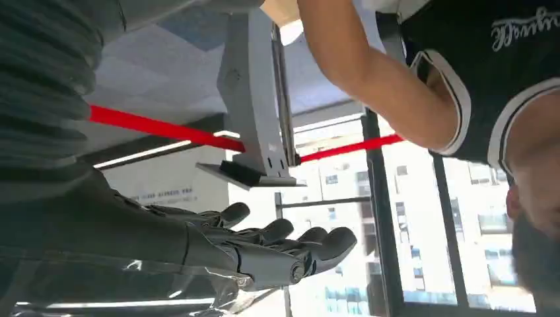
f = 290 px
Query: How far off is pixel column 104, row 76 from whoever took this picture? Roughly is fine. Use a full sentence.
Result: Measured from the camera, pixel column 104, row 76 is 225 cm away.
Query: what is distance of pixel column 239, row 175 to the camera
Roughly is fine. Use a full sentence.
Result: Measured from the camera, pixel column 239, row 175 is 109 cm away.
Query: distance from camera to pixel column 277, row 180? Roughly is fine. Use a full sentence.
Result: In camera coordinates, pixel column 277, row 180 has a depth of 118 cm.
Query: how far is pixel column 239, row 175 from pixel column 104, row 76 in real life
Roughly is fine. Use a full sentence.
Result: The straight-line distance between pixel column 104, row 76 and pixel column 239, row 175 is 185 cm.
